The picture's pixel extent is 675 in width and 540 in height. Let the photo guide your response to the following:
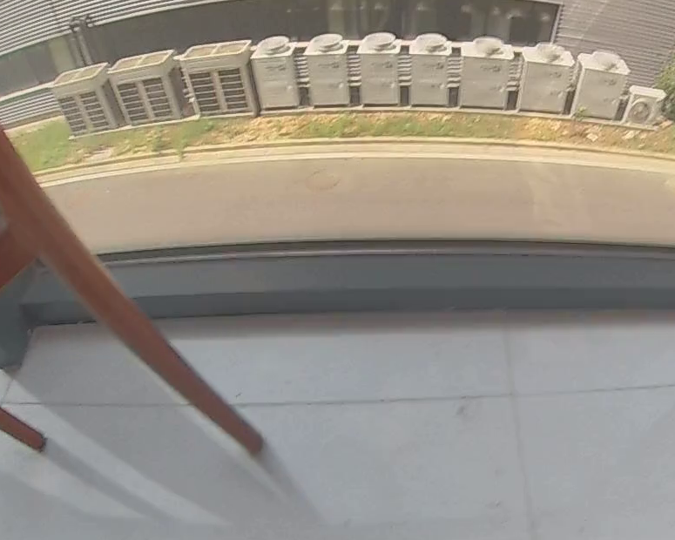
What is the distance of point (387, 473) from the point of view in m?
0.50

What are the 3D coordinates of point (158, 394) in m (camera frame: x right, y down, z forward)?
(-0.250, 0.158, 0.624)

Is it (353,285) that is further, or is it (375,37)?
(353,285)

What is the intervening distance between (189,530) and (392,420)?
0.907ft

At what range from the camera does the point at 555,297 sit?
1.895ft

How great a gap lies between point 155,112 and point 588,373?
631 millimetres

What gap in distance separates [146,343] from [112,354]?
383 mm

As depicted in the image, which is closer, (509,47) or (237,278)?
(509,47)

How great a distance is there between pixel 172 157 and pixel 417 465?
47.8 cm

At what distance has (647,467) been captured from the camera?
0.42 metres

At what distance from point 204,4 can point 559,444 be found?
2.045 ft

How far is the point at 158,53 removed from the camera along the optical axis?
1.630 ft

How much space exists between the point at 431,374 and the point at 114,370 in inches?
17.93

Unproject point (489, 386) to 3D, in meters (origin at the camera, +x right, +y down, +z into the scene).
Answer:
(0.186, 0.147, 0.541)

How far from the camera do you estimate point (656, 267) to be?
55.8cm

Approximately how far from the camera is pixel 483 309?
61.5 cm

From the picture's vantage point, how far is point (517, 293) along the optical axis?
23.07 inches

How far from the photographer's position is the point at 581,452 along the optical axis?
0.46 metres

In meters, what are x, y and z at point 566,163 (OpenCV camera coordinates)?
(0.272, -0.142, 0.511)

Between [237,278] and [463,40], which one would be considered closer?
[463,40]

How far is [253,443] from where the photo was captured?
531 millimetres
